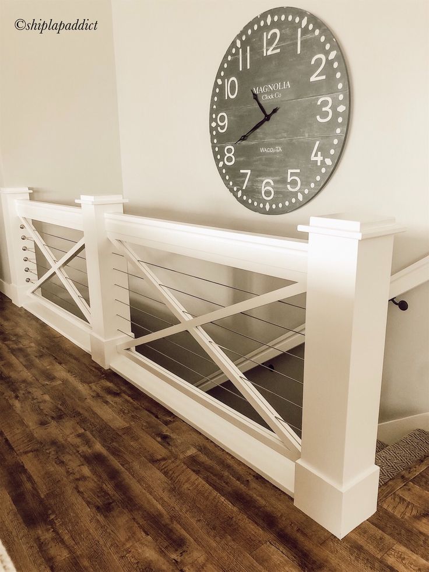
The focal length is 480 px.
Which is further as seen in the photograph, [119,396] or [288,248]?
[119,396]

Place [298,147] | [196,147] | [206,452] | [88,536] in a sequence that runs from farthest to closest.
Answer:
[196,147] → [298,147] → [206,452] → [88,536]

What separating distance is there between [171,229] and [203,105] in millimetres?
1614

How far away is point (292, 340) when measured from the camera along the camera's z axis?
9.92 feet

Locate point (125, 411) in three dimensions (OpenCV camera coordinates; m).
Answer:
(-0.38, 0.54, 2.03)

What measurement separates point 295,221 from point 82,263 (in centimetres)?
182

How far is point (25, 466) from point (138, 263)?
3.10 ft

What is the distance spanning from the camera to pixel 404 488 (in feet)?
5.06

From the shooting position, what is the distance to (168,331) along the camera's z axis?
2.05 meters

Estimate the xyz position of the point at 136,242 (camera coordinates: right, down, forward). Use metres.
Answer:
(-0.35, -0.20, 2.13)

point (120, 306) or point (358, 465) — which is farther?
point (120, 306)

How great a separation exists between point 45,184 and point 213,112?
1360 mm

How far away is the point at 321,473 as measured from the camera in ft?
4.53

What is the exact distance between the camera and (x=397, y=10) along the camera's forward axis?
2.06 m

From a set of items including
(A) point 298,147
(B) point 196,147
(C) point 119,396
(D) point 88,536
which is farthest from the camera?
(B) point 196,147

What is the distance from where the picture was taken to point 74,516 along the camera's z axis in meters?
1.43

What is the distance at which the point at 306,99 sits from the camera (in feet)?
8.13

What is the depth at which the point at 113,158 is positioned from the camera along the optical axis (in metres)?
3.89

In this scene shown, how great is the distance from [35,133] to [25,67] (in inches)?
17.1

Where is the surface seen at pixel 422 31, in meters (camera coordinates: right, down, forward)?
(0.87, -1.06, 1.99)

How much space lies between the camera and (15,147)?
3.31 meters

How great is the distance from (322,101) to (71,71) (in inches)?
80.3

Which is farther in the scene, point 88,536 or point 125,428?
point 125,428
